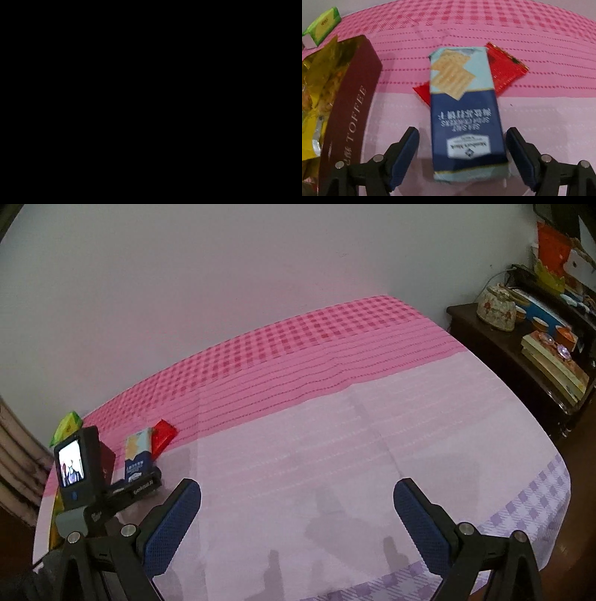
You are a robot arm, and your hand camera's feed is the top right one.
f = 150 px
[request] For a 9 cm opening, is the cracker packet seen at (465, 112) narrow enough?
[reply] yes
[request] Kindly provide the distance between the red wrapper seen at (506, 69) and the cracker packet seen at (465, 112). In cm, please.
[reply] 7.4
